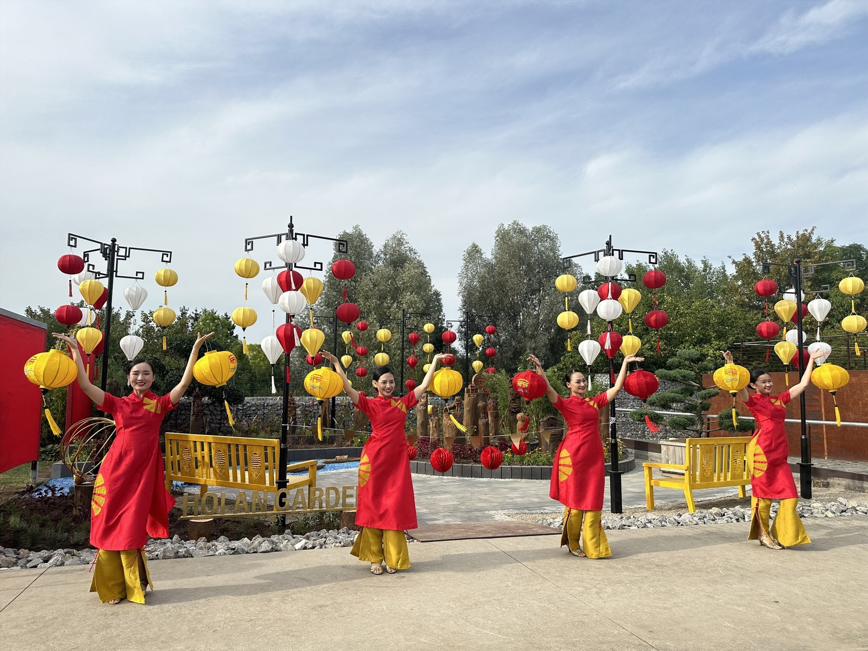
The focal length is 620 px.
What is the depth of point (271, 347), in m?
7.824
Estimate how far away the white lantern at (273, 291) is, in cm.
712.1
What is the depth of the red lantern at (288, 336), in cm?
664.8
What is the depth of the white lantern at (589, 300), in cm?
868.8
